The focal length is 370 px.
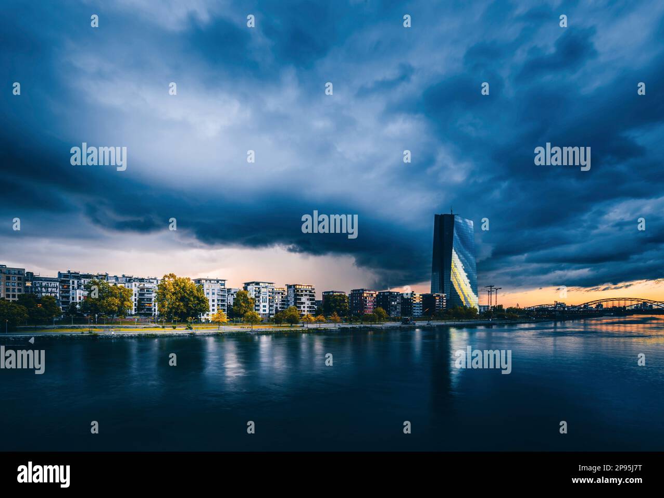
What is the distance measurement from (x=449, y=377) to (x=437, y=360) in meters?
19.6

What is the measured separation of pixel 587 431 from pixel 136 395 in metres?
48.2

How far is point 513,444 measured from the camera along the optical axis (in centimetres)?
2972

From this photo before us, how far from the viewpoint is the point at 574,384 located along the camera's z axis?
52544 mm

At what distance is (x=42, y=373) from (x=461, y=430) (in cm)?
6031

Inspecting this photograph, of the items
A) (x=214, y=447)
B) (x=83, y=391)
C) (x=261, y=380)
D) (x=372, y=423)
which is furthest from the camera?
(x=261, y=380)

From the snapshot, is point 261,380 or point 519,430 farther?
point 261,380

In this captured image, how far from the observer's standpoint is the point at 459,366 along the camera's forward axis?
220 ft

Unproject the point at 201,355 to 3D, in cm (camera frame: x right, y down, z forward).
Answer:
(-2781, 2275, 7755)

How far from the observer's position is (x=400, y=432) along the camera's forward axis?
32583 millimetres

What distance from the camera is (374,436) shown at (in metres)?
31.2

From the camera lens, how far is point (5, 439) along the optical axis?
3053 cm

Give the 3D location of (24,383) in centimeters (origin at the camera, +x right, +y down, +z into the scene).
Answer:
(-4238, 1856, 5011)

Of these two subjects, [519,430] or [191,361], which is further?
[191,361]

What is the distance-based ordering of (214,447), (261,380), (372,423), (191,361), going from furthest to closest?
(191,361) > (261,380) > (372,423) > (214,447)

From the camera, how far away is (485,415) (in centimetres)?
3708

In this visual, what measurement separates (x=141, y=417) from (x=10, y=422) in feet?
38.6

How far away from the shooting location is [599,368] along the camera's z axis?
6603 cm

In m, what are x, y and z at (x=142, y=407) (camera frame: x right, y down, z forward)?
(-20.64, 17.25, 39.63)

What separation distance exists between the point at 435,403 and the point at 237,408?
2203cm

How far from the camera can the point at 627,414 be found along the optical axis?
127 ft
